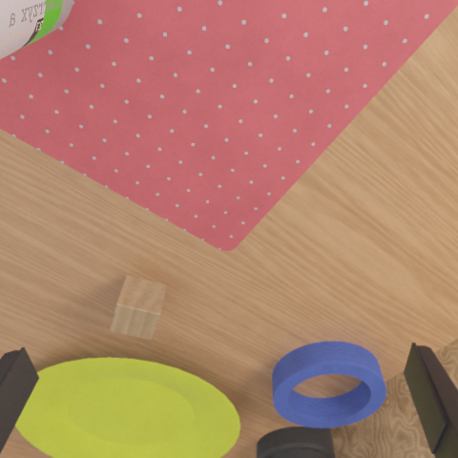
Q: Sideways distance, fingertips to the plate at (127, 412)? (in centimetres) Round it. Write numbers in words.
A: left: thirteen centimetres
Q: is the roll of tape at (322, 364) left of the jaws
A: no
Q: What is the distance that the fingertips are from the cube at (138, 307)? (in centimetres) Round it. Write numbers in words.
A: twenty-one centimetres
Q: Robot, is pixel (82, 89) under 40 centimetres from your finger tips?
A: yes
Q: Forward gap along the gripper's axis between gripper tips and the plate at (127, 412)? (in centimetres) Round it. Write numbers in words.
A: eighteen centimetres
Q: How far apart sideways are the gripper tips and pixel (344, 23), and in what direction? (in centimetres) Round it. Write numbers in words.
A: right: five centimetres
